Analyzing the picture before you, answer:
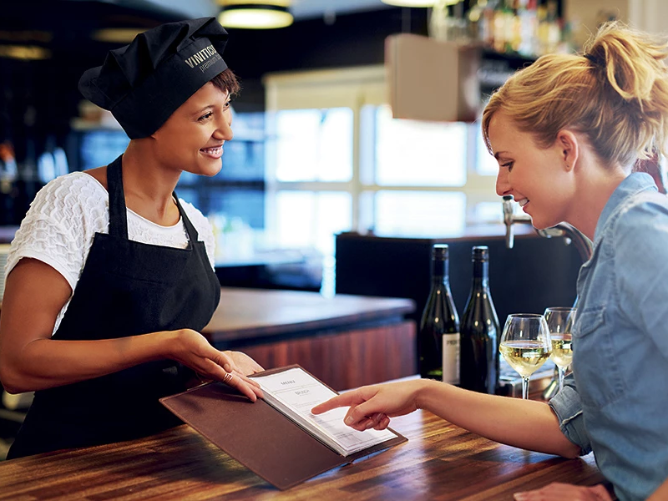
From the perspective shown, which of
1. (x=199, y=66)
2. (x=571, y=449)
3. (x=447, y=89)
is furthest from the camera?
(x=447, y=89)

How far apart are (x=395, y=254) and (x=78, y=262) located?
5.69 ft

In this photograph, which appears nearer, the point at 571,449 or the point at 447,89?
the point at 571,449

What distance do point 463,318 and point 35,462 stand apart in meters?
1.02

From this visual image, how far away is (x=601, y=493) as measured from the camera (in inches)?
48.4

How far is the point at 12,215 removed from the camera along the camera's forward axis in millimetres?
6928

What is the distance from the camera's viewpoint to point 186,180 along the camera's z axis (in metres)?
8.22

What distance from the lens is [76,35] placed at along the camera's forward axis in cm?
717

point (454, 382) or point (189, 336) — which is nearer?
point (189, 336)

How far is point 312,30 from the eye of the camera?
816 centimetres

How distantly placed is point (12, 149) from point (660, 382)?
6581mm

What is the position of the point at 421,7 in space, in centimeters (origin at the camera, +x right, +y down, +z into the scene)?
(79, -219, 740)

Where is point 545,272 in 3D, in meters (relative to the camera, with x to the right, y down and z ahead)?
(0.86, 0.09, 3.33)

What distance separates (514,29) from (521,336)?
3.78m

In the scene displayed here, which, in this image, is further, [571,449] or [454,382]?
[454,382]

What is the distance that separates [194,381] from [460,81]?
2.89 metres

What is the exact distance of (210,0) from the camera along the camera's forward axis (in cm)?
809

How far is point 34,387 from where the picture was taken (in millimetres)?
1615

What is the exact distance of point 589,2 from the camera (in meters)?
5.93

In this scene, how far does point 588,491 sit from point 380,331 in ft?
6.77

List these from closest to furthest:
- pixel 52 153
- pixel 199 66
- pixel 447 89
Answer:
1. pixel 199 66
2. pixel 447 89
3. pixel 52 153

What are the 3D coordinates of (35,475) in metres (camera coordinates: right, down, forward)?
(-0.48, 0.36, 1.33)

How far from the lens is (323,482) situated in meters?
1.32
